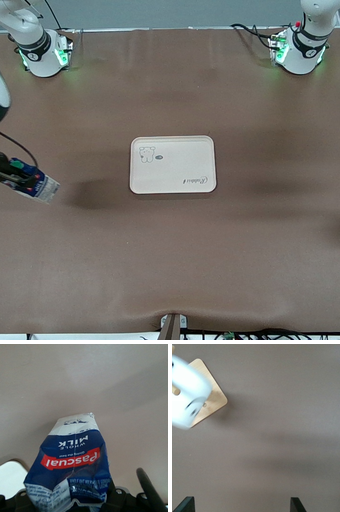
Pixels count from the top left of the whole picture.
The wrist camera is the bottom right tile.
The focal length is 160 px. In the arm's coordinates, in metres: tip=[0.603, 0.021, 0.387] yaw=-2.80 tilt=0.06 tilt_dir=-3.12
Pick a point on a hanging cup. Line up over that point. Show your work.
Hanging cup: pixel (183, 407)
Spot straight below the gripper: (243, 450)
Error right in the picture ≈ -0.087 m
Error up in the picture ≈ 0.111 m
Picture right, in the arm's axes = (cos(yaw), sin(yaw)) = (cos(-2.80), sin(-2.80)) = (-0.942, -0.335)
Picture up, in the arm's axes = (-sin(yaw), cos(yaw)) = (0.335, -0.942)
Move = error right × picture right + error up × picture up = -0.087 × (-0.942, -0.335) + 0.111 × (0.335, -0.942) = (0.119, -0.075) m
Goal = tip + move = (0.603, 0.021) + (0.119, -0.075) = (0.722, -0.054) m
Distance to move = √(0.119² + (-0.075)²) = 0.141 m
Lined up before moving (within 0.02 m)? 0.141 ≥ 0.02, so no
